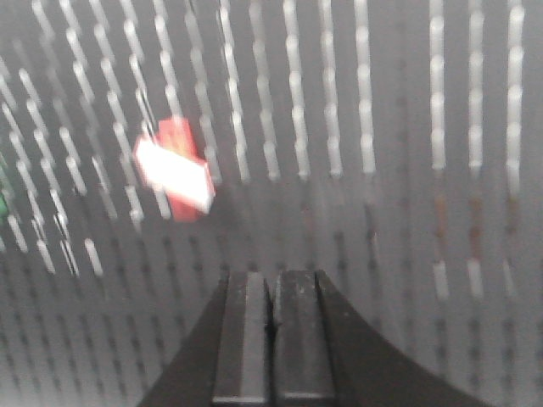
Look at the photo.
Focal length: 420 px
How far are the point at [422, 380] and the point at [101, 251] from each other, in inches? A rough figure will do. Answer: About 9in, straight-line.
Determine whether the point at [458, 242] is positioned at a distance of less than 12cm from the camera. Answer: nope
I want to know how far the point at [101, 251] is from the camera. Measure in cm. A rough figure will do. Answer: 25cm from the camera.
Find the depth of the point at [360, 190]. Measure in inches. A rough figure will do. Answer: The camera is 9in from the point at [360, 190].
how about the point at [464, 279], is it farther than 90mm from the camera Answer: yep
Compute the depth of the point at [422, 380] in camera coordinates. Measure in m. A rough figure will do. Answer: Somewhere near 0.07m.
